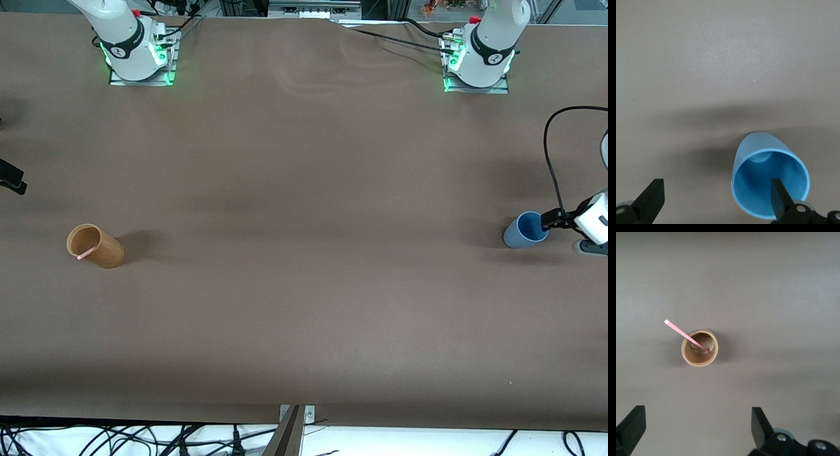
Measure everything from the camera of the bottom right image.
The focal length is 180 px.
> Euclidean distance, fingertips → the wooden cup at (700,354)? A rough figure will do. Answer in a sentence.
It measures 34 centimetres.
